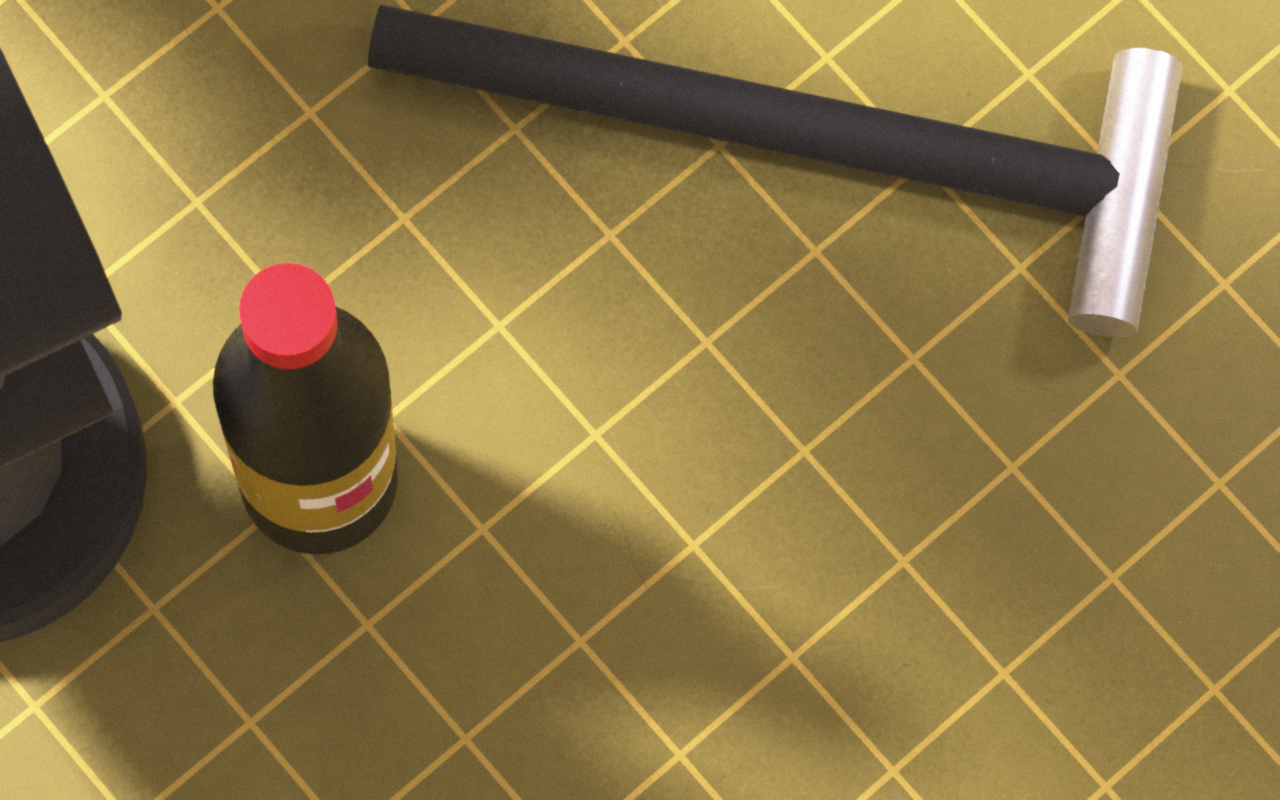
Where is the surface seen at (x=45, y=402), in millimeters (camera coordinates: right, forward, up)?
(-190, 1076, -1)

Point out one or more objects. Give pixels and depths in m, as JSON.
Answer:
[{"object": "bottle", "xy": [306, 414], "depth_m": 1.111}]

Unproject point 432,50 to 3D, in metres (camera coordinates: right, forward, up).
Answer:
(-0.080, 1.298, 0.135)

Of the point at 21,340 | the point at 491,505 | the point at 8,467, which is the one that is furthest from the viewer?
the point at 491,505

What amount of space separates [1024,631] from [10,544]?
380 millimetres

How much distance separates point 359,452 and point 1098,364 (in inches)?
12.50

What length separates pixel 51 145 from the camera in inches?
51.45

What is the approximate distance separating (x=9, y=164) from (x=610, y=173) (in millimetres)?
749

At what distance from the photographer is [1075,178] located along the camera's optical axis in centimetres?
129.7

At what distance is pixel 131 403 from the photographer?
125.0cm

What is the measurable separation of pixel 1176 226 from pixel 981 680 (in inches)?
7.80

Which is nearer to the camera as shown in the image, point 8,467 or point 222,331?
point 8,467

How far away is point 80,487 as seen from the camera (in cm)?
123.8

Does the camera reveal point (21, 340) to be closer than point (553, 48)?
Yes

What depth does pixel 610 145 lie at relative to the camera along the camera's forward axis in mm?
1318

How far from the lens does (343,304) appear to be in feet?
4.254

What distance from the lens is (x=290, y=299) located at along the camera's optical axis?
1.057 meters

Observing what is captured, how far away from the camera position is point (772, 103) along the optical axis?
1.299 m
